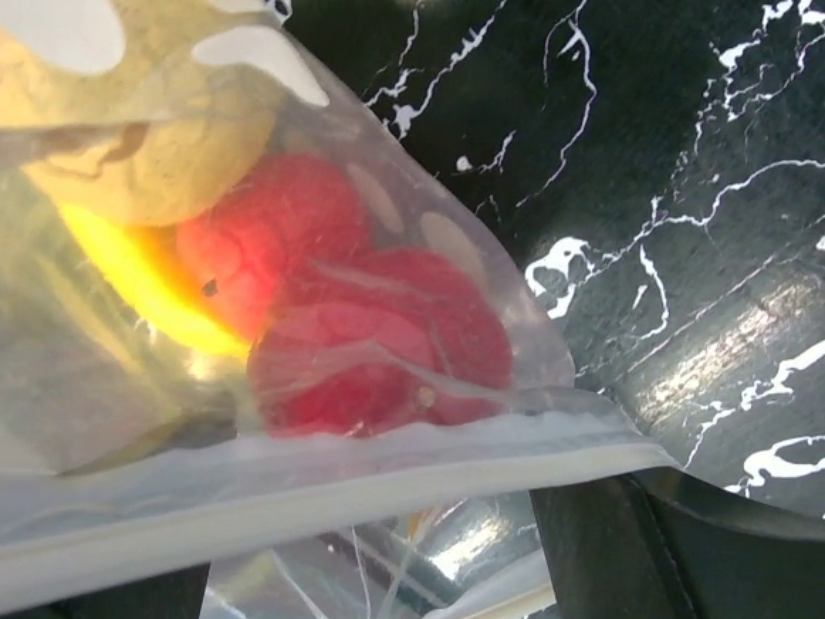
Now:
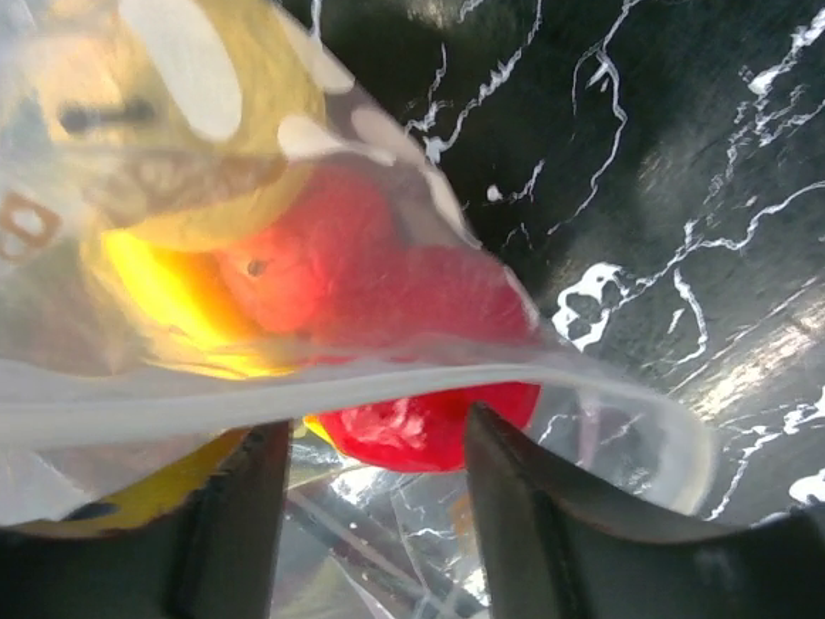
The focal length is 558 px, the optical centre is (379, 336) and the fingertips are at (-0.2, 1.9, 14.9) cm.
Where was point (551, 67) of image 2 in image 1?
[523, 34]
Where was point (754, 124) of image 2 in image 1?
[723, 97]
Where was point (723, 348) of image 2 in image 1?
[685, 324]
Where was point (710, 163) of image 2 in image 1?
[679, 138]
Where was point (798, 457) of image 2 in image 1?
[752, 433]
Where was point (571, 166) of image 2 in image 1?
[541, 138]
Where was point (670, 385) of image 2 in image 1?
[633, 360]
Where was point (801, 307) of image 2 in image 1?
[760, 284]
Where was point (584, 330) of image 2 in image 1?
[550, 304]
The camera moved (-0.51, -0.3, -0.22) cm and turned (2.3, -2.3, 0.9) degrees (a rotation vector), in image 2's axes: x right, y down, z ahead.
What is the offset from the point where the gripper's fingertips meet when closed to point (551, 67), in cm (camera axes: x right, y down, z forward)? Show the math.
In image 1: (523, 34)
Lens distortion: small
Corrected for the turn = (523, 34) rotated by (-2.3, 2.3, -0.9) degrees = (539, 57)
Shift in x = 539 - 551 = -12 px
Pixels from centre = 539 - 379 = 160 px
Depth = (focal length · move right - pixels from centre · move ahead) / shift = (558 · (-0.51) - 160 · (-0.22)) / (-12) = (-284.58 - (-35.2)) / (-12) = -249.38 / (-12) = 20.8 cm
Right of the camera ≈ 6.5 cm
Down from the camera ≈ -10.2 cm
From the fingertips = (right, down, depth) - fingertips = (6.5, -10.2, 20.8) - (-0.2, 1.9, 14.9) = (6.7, -12.1, 5.9) cm
Would closing now pinch that exact spot? no
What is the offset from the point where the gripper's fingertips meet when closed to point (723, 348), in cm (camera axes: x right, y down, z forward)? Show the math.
In image 1: (685, 324)
Lens distortion: small
Corrected for the turn = (685, 324) rotated by (-2.3, 2.3, -0.9) degrees = (715, 341)
Shift in x = 715 - 723 = -8 px, too small to triangulate
Depth by eye ≈ 22.5 cm
Right of the camera ≈ 14.1 cm
Down from the camera ≈ 0.5 cm
From the fingertips = (right, down, depth) - fingertips = (14.1, 0.5, 22.5) - (-0.2, 1.9, 14.9) = (14.3, -1.4, 7.6) cm
Would closing now pinch that exact spot? no
